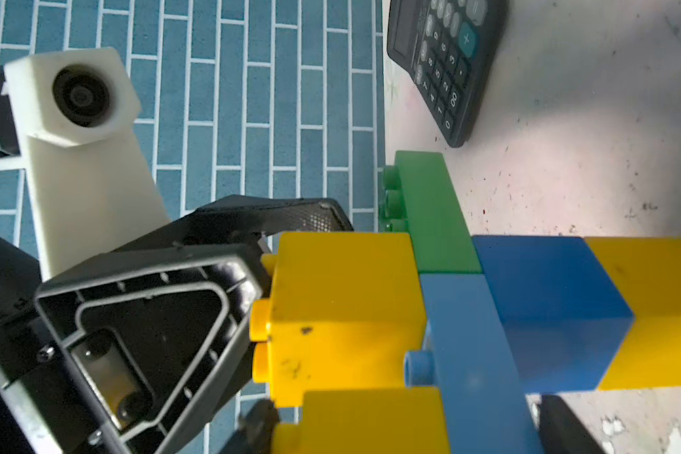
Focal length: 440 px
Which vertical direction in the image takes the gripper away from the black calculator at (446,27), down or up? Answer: down
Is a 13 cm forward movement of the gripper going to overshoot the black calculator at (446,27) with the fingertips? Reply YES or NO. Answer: NO
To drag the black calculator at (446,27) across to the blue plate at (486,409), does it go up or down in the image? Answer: down
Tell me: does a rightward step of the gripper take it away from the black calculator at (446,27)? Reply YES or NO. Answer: NO
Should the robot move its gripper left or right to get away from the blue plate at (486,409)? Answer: left
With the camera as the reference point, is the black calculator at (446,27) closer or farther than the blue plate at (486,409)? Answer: farther
